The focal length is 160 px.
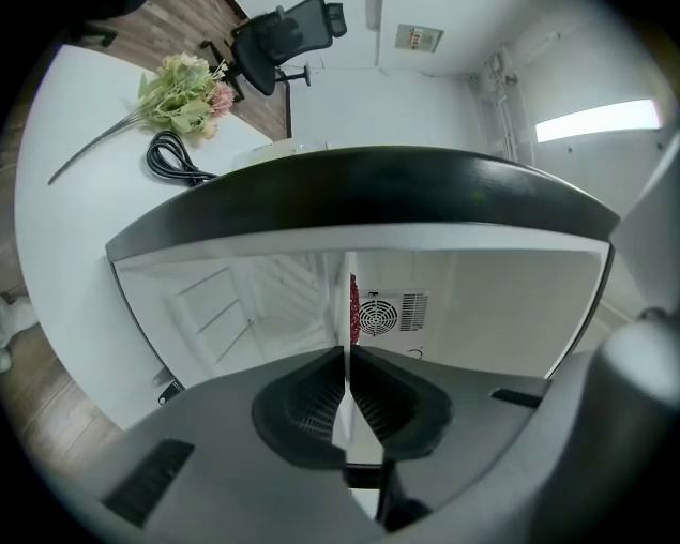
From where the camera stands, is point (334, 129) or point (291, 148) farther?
point (334, 129)

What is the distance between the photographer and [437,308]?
268 mm

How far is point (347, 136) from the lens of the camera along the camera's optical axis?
1.806m

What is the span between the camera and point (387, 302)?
10.56 inches

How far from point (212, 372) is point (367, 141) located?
257.4cm

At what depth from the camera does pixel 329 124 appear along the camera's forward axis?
5.750 ft

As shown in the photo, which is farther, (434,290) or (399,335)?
(399,335)

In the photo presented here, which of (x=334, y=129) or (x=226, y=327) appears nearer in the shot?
(x=226, y=327)

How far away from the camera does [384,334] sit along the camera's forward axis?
292 millimetres

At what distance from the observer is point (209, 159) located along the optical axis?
22.2 centimetres

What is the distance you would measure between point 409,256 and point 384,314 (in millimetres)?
108

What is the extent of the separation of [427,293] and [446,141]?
105.50 inches

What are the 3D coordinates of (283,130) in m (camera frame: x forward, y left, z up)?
(1.627, 0.743, 1.839)

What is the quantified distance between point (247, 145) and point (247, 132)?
4.0 cm

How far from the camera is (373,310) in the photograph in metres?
0.272

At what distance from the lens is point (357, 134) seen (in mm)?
1782

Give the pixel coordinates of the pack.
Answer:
[351,302]

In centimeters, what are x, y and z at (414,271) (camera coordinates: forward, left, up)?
(24.7, -12.1, 0.1)
